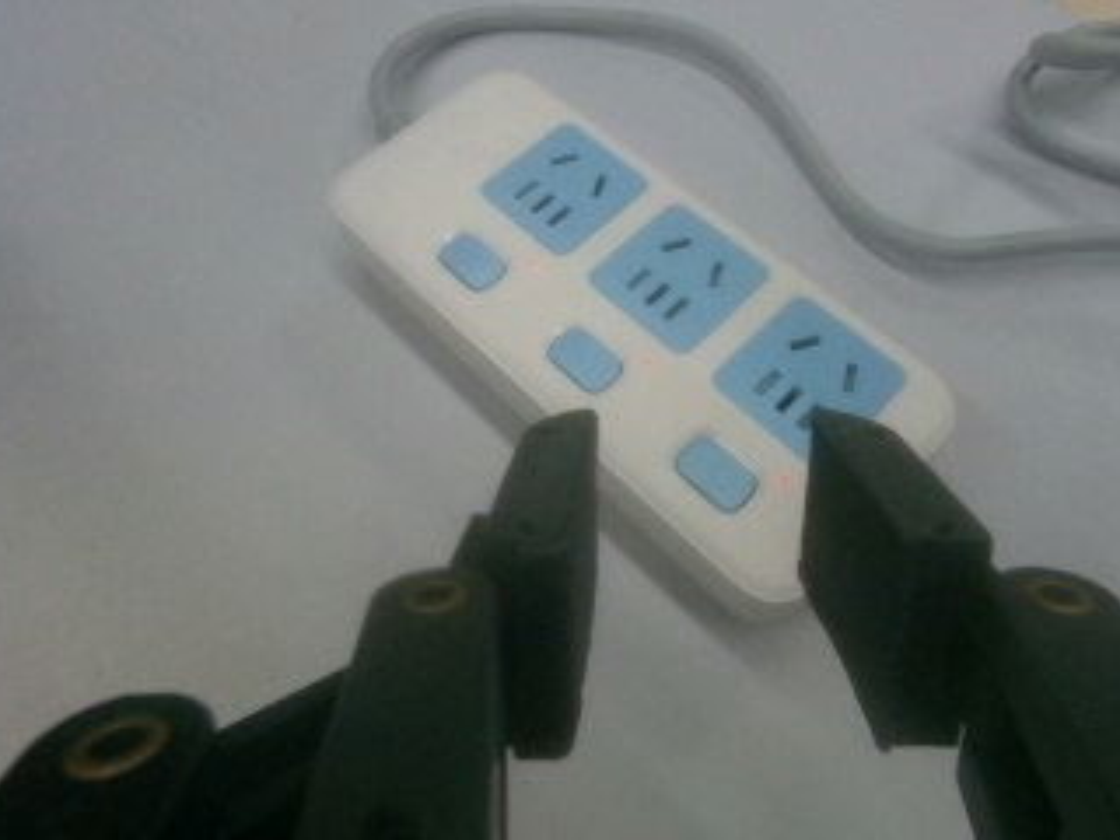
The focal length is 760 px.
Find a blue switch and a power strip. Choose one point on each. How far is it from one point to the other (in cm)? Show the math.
Blue switch: pixel (712, 467), depth ≈ 17.1 cm
Power strip: pixel (617, 309), depth ≈ 18.8 cm
Difference across the image ≈ 4.4 cm
Depth difference = 18.8 − 17.1 = 1.7 cm
Total distance = √(difference across the image² + depth difference²) = √(4.4² + 1.7²) = 4.7 cm
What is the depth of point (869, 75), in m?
0.257
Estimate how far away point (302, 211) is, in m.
0.238
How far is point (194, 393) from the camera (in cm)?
21.3
